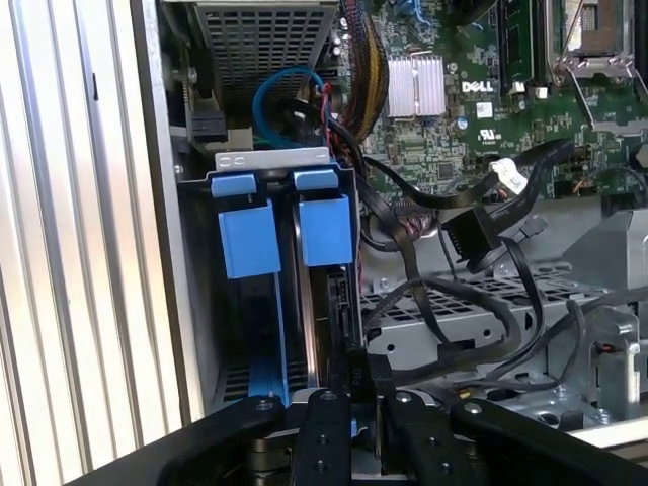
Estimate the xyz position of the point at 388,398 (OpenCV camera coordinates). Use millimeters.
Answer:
(18, 44, 116)

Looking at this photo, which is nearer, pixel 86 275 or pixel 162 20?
pixel 162 20

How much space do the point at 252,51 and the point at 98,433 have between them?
11.78 inches

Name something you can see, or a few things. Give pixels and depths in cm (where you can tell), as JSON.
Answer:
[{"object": "disk", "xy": [343, 305], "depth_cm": 17.0}, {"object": "black wire connector", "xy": [471, 236]}]

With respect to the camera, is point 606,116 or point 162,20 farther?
point 606,116

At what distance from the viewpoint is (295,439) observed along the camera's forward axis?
102 millimetres

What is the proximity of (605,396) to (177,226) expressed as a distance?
8.62 inches

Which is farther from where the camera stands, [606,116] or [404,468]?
[606,116]

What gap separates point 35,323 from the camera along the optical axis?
0.290 meters

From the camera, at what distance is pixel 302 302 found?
169 mm

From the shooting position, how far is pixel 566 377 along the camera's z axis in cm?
21.5

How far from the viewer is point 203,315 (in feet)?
0.616

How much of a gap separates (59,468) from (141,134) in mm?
261

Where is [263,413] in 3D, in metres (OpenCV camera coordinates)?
(-0.016, 0.043, 0.104)

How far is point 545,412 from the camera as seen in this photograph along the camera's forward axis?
0.210 m

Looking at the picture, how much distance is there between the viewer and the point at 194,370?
0.146 metres

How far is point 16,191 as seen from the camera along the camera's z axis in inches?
11.07

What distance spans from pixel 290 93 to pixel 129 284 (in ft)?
0.614
